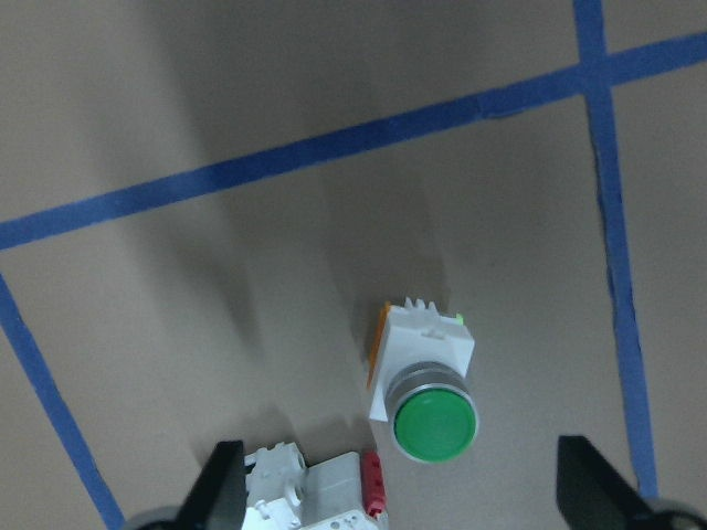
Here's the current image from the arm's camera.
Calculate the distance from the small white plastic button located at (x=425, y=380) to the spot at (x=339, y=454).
9.2 centimetres
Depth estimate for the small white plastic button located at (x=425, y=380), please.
14.9 centimetres
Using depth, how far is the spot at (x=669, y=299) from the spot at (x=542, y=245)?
6.0 centimetres
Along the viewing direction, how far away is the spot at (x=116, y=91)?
17.7 centimetres
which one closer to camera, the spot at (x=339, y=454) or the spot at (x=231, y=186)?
The spot at (x=231, y=186)
